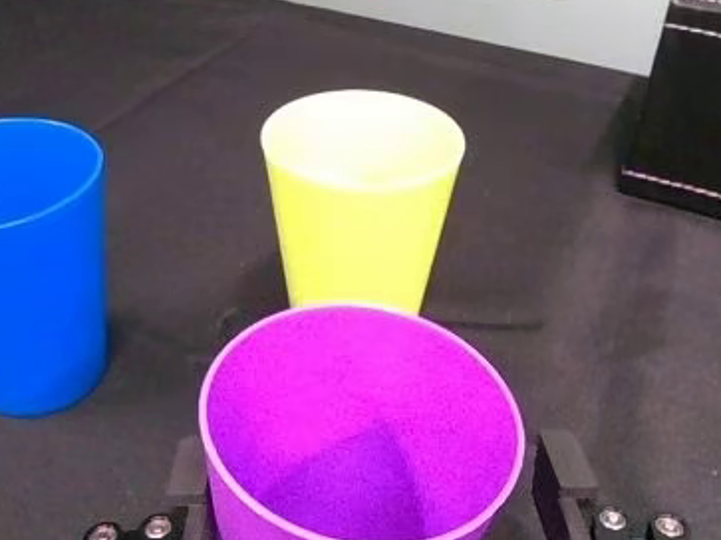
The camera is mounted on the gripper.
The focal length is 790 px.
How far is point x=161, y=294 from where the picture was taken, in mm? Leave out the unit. 308
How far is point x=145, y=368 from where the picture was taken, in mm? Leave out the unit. 276
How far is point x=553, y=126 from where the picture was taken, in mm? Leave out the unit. 434
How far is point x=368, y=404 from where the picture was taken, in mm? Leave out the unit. 185
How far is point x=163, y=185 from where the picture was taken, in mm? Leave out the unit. 369
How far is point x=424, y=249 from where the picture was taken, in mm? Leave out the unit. 248
